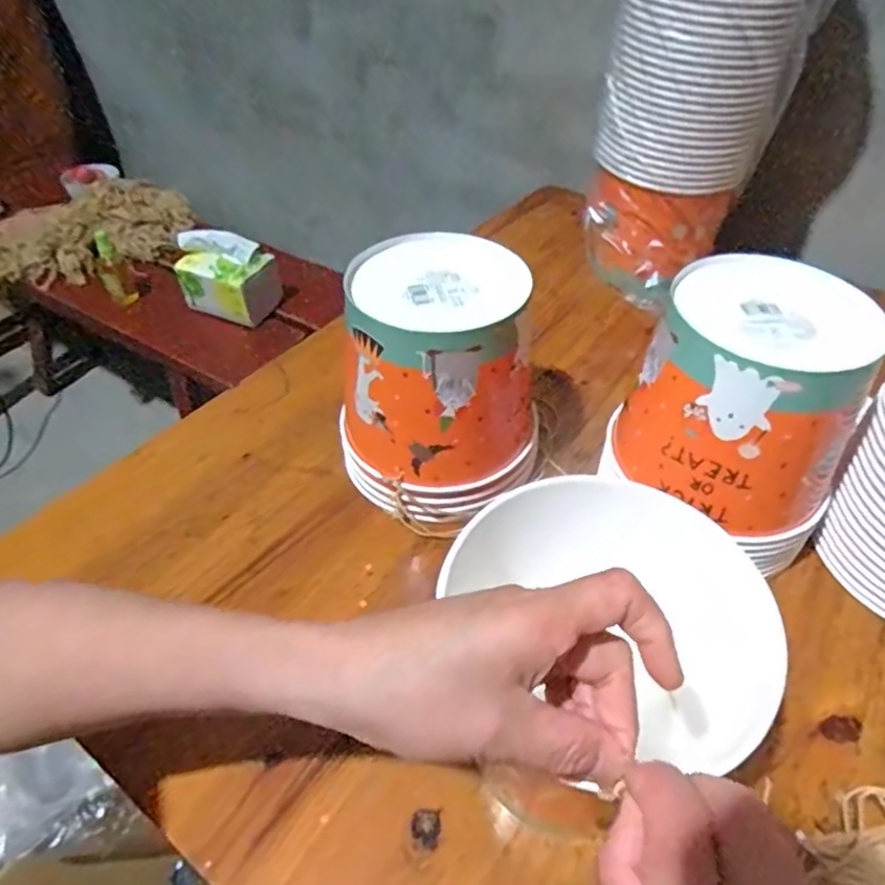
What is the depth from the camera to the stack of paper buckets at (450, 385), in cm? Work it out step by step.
Edges: (439, 233), (437, 536)
Physical size across the line of sight: about 23.8 cm
Size in pixels = sqrt((439 - 437)^2 + (536 - 233)^2) = 303 px
Focal length: about 650 px
Distance = focal length * physical size / size in pixels = 650 * 23.8 / 303 = 51.1 cm
